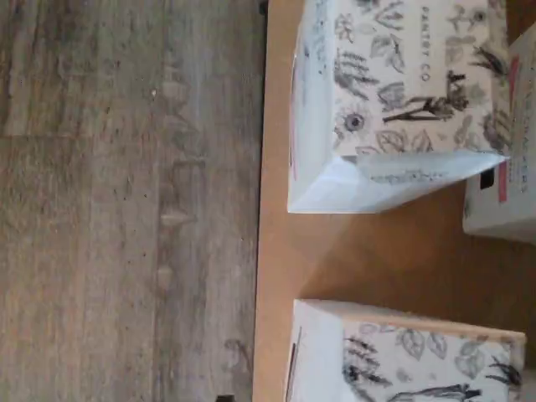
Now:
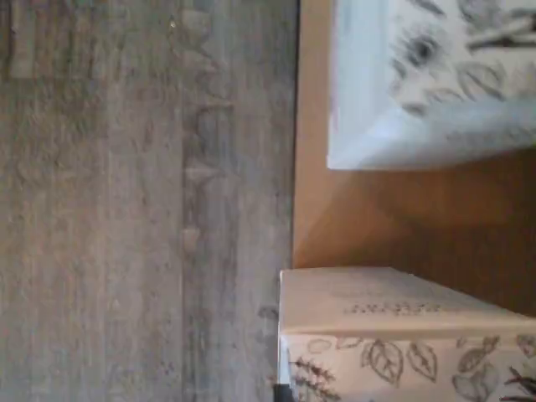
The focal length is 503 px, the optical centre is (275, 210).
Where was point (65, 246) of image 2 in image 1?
[47, 285]
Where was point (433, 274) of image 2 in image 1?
[375, 303]
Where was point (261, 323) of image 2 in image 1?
[227, 354]
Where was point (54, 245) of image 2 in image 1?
[36, 285]
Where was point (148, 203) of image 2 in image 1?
[126, 245]
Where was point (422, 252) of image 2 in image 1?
[366, 284]
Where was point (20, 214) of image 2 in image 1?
[6, 256]
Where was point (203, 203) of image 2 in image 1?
[176, 245]
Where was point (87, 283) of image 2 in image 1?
[66, 320]
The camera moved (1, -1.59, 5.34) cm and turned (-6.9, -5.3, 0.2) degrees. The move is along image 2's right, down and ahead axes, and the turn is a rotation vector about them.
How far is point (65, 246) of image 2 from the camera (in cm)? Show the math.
In image 1: (47, 285)
Lens distortion: small
Without the rotation = (47, 285) rotated by (6.9, 5.3, -0.2) degrees = (103, 223)
Disparity in x = 103 - 65 = 38 px
Pixels from centre = 103 - 275 = -172 px
Depth = (focal length * move right - pixels from centre * move ahead) / disparity = (503 * 1 - (-172) * 5.34) / 38 = (503 - (-918.48)) / 38 = 1421.48 / 38 = 37.4 cm
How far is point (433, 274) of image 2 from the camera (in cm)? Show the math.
In image 1: (375, 303)
Lens distortion: small
Without the rotation = (375, 303) rotated by (6.9, 5.3, -0.2) degrees = (423, 242)
Disparity in y = 242 - 274 = -32 px
Pixels from centre = 242 - 210 = 32 px
Depth = (focal length * move down - pixels from centre * move ahead) / disparity = (503 * (-1.59) - 32 * 5.34) / (-32) = (-799.77 - 170.88) / (-32) = -970.65 / (-32) = 30.3 cm
